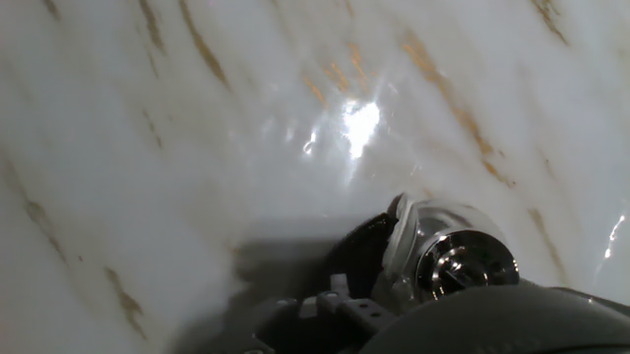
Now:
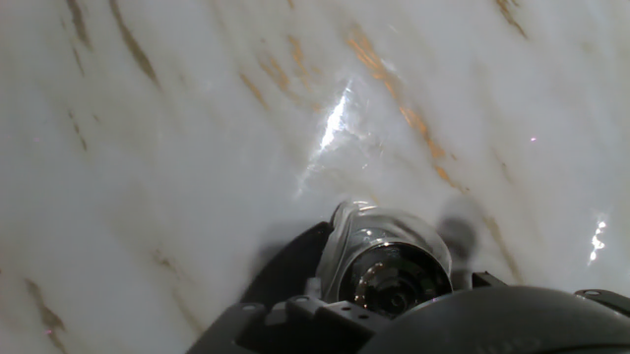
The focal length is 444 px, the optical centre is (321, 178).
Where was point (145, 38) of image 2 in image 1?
[215, 43]
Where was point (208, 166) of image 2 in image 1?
[273, 162]
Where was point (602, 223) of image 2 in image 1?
out of view
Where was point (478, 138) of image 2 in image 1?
[524, 136]
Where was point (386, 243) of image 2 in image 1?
[459, 230]
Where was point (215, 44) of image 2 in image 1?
[279, 49]
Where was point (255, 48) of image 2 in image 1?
[317, 53]
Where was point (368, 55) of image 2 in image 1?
[421, 59]
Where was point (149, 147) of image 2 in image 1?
[219, 144]
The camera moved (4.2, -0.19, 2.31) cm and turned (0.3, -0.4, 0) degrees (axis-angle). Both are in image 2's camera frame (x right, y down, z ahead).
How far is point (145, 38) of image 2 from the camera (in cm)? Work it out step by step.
In image 1: (215, 43)
Lens distortion: small
Corrected for the turn = (215, 43) rotated by (-0.3, 0.4, 0) degrees = (218, 46)
Parallax in x = 218 - 145 = 73 px
Pixels from centre = 218 - 321 = -103 px
Depth = (focal length · move right - pixels from centre · move ahead) / parallax = (444 · 4.2 - (-103) · 2.31) / 73 = (1864.8 - (-237.93)) / 73 = 2102.73 / 73 = 28.8 cm
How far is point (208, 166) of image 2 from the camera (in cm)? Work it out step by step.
In image 1: (273, 162)
Lens distortion: small
Corrected for the turn = (273, 162) rotated by (-0.3, 0.4, 0) degrees = (276, 164)
Parallax in x = 276 - 208 = 68 px
Pixels from centre = 276 - 321 = -45 px
Depth = (focal length · move right - pixels from centre · move ahead) / parallax = (444 · 4.2 - (-45) · 2.31) / 68 = (1864.8 - (-103.95)) / 68 = 1968.75 / 68 = 29.0 cm
